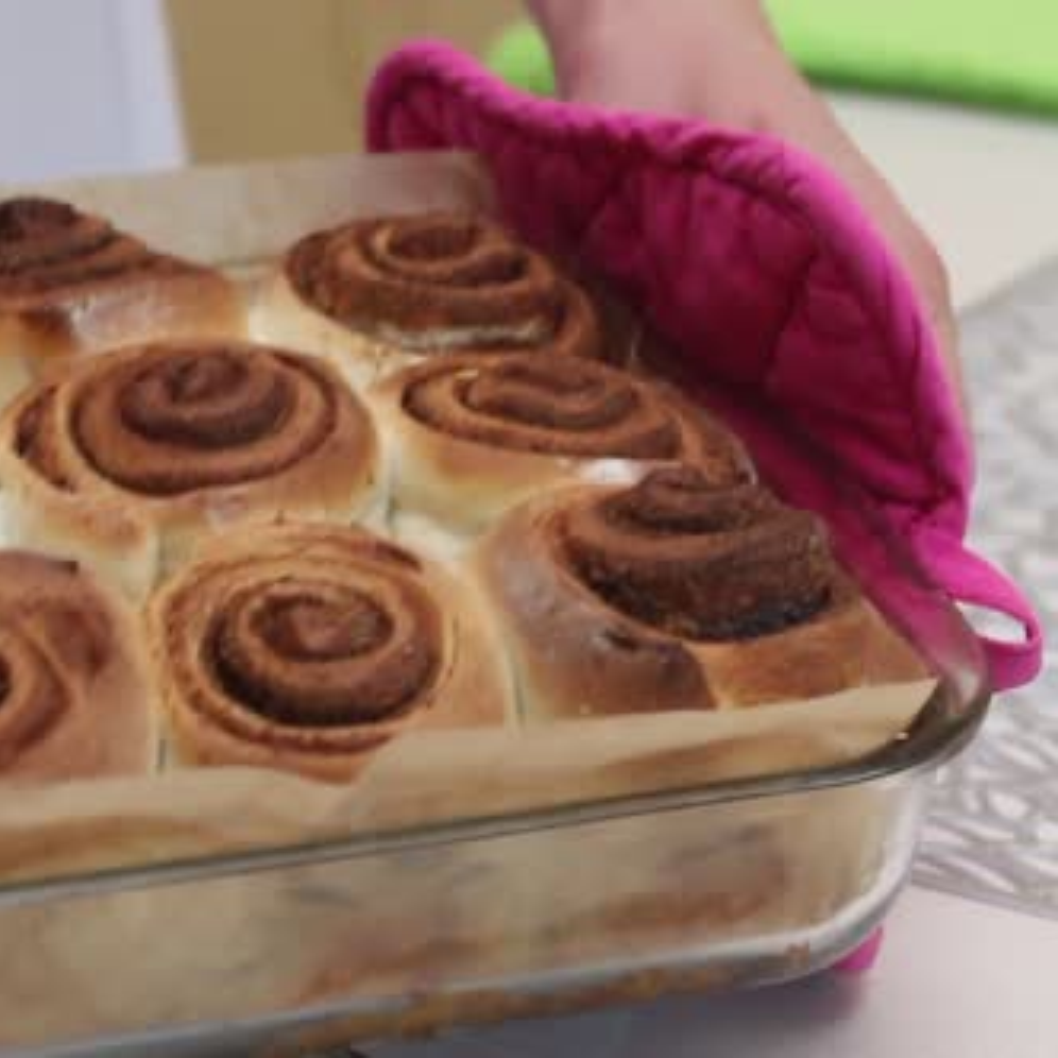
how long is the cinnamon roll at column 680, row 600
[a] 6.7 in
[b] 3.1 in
b
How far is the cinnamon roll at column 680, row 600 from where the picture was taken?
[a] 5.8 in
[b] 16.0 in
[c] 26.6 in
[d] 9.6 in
c
